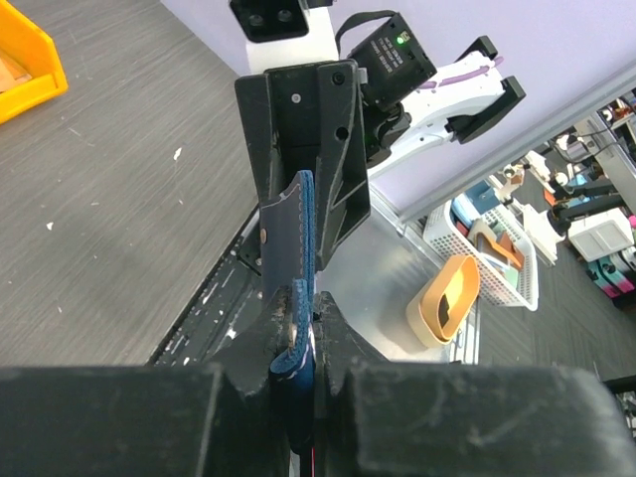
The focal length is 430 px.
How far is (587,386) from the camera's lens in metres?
0.036

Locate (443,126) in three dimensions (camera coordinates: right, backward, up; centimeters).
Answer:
(17.1, -59.2, 15.3)

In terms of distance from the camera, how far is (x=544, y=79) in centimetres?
74.4

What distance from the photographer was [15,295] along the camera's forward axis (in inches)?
17.72

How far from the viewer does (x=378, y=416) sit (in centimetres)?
3.2

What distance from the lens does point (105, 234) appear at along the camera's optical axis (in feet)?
1.792

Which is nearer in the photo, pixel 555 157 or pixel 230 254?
pixel 230 254

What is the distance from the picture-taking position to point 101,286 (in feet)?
1.686

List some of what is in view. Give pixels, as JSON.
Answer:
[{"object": "holder", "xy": [295, 229]}]

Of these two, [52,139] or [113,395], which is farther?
[52,139]

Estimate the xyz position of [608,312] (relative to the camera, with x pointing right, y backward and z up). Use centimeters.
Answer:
(296.9, -442.2, -75.7)

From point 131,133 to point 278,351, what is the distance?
0.647 meters

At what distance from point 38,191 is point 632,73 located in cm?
88.1

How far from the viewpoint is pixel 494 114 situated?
21.62 inches

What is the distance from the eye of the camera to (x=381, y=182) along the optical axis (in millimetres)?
978

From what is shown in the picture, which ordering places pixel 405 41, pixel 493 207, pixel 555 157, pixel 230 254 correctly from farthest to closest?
pixel 493 207, pixel 555 157, pixel 230 254, pixel 405 41

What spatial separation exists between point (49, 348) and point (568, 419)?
0.529 metres

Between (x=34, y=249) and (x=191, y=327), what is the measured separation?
0.207 metres
